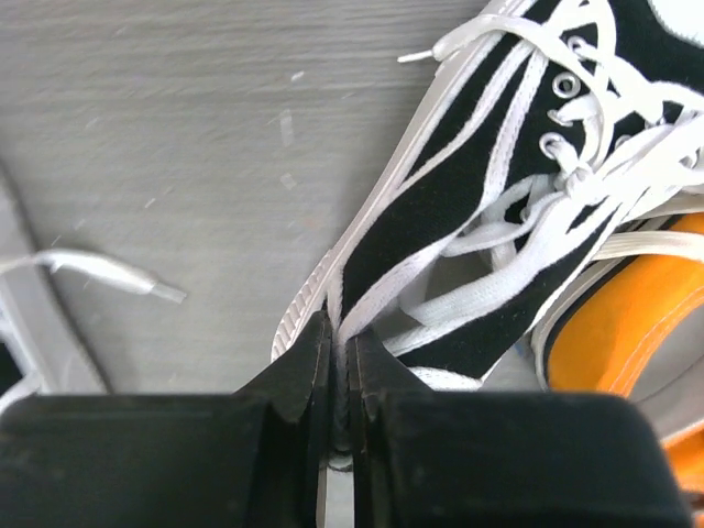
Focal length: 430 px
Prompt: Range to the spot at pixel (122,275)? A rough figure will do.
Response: 245 mm.

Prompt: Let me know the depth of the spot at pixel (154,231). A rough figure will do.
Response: 238 mm.

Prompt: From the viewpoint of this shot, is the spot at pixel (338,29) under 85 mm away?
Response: No.

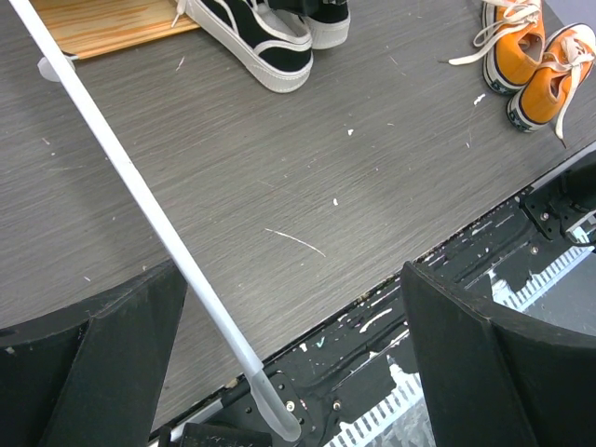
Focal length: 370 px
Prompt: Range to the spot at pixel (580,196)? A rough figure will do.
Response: 518 mm.

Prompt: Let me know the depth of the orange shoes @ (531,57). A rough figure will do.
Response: 556 mm.

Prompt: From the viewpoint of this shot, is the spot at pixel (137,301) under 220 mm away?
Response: Yes.

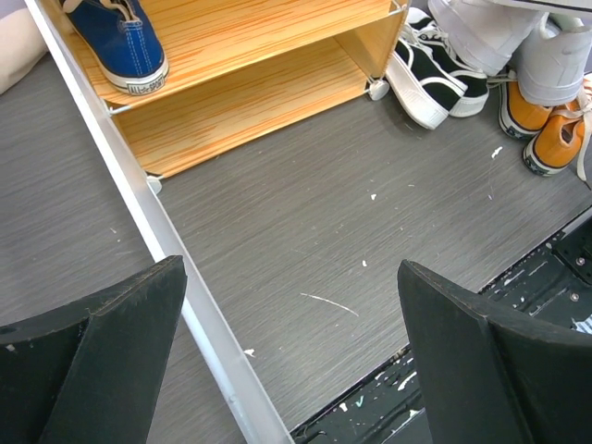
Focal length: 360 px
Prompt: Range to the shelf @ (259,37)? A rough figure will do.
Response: 439 mm.

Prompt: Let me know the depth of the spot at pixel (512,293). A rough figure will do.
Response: 492 mm.

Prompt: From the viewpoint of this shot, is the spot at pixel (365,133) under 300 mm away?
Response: No.

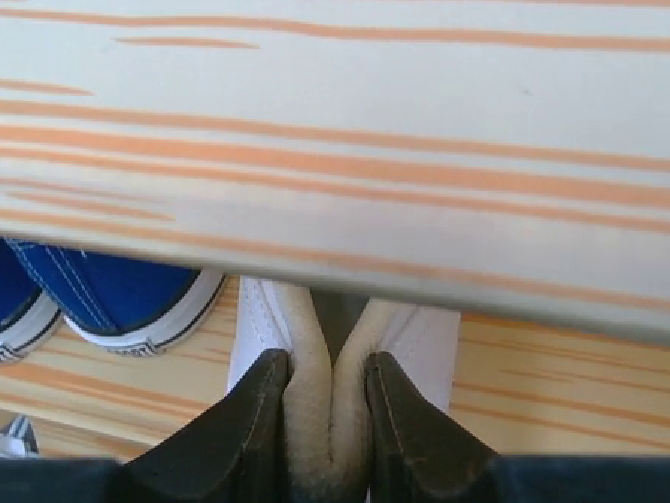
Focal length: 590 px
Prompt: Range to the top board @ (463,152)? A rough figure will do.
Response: 70 mm.

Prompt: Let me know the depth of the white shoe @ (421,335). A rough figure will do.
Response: 151 mm.

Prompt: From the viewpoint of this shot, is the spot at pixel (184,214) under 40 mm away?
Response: No.

